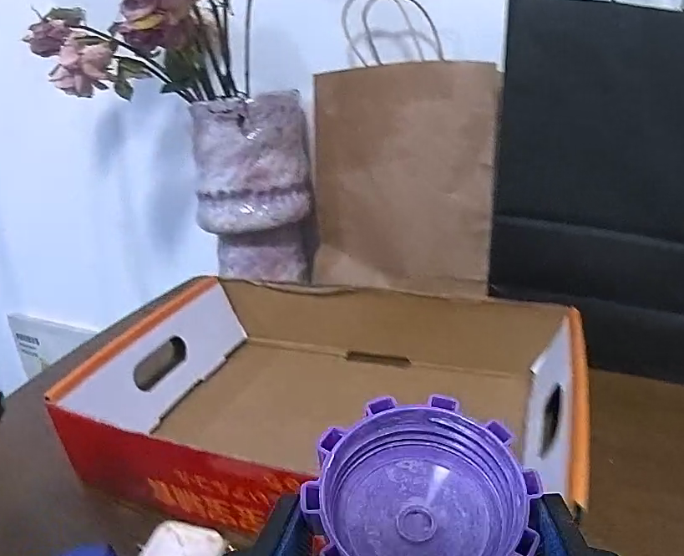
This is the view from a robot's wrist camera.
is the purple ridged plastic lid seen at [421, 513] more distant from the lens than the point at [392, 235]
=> no
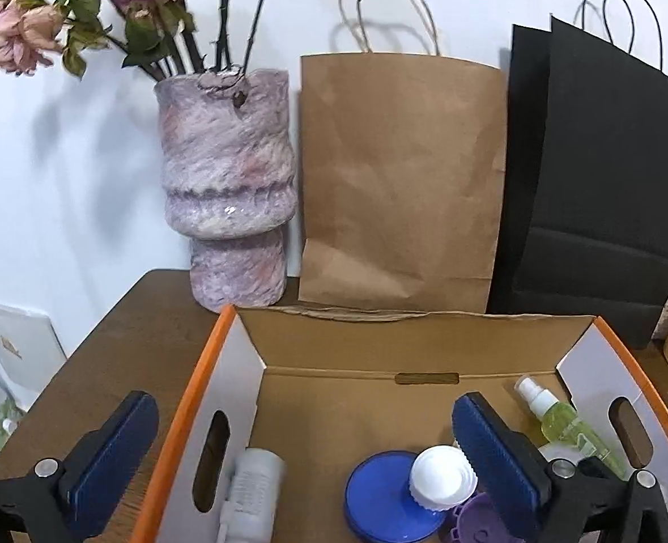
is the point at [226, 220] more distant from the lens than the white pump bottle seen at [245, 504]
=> yes
